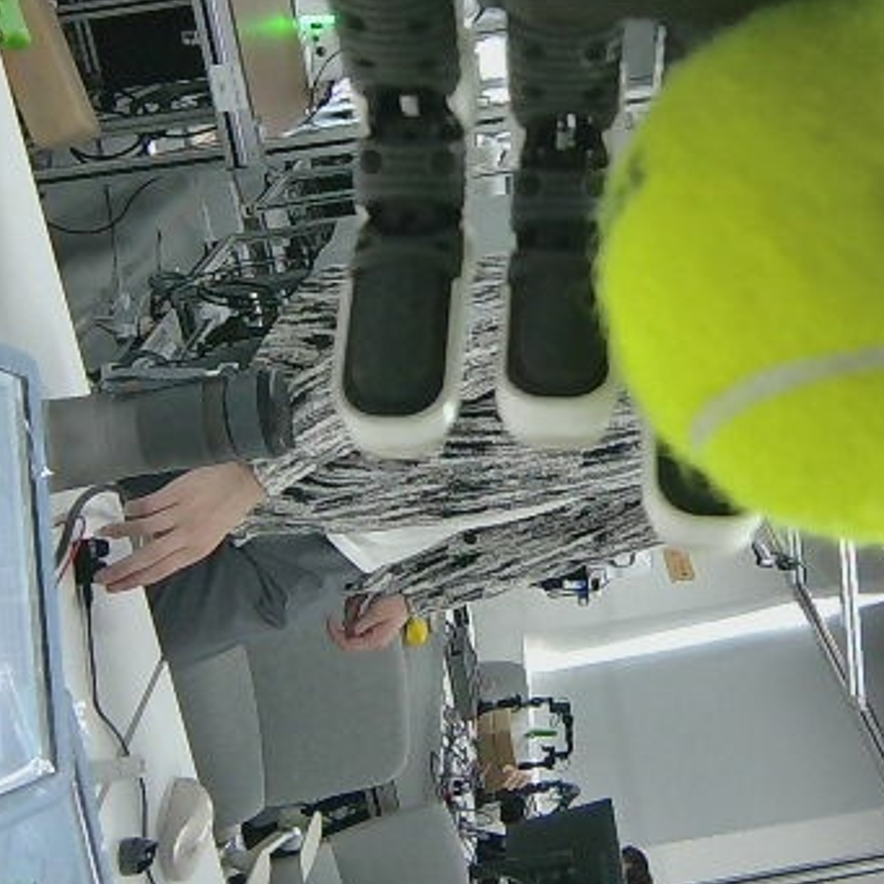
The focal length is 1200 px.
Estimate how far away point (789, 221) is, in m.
0.099
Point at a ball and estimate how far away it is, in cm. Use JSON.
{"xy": [789, 268], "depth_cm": 10.0}
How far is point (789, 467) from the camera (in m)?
0.107
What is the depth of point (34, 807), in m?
0.726
